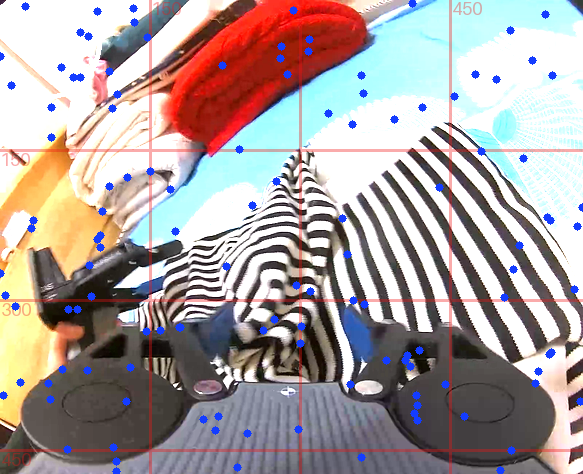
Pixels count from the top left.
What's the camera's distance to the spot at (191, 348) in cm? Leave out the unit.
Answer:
7.3
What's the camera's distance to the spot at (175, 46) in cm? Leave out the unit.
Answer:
57.1
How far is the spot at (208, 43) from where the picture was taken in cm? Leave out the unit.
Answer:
56.0
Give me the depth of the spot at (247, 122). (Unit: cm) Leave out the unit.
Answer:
67.9
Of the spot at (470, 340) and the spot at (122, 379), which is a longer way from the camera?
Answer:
spot at (470, 340)
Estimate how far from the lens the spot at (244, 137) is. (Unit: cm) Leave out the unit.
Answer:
63.0
